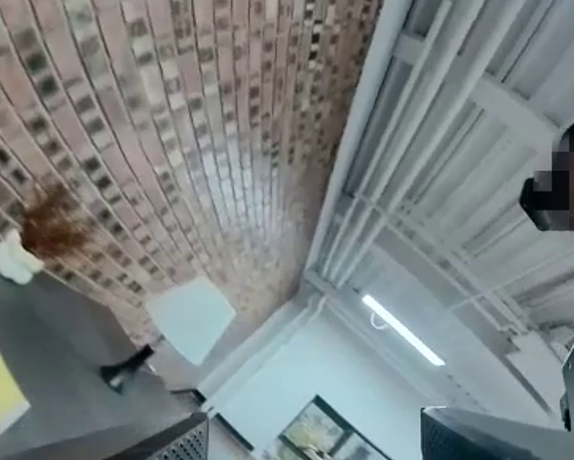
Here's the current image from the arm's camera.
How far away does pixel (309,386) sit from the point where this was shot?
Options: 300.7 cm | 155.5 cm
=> 300.7 cm
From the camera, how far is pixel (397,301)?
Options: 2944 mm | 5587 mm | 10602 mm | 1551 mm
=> 2944 mm
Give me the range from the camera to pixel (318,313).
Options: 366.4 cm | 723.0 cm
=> 366.4 cm
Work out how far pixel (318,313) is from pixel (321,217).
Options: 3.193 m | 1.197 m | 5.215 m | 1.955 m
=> 1.955 m
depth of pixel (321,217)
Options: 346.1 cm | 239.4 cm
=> 239.4 cm
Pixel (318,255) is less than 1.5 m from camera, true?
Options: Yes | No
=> No
